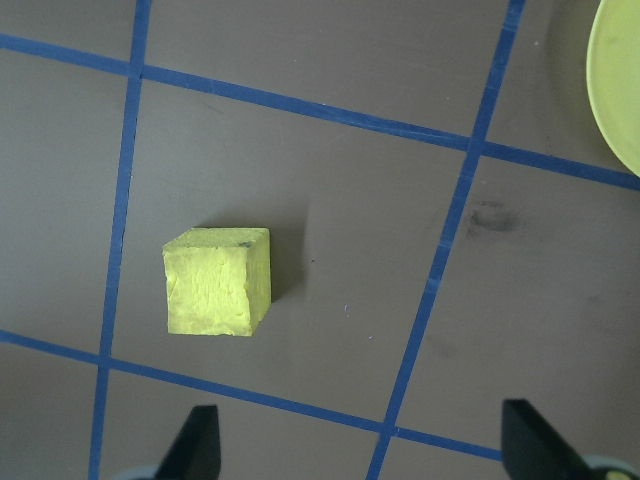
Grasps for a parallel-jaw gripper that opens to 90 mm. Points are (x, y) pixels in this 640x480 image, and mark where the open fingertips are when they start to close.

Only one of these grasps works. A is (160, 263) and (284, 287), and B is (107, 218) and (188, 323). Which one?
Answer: A

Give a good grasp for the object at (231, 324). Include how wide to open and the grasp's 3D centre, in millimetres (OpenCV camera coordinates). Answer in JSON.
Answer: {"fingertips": [[183, 220], [260, 327]], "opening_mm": 90, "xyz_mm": [-68, 25, 311]}

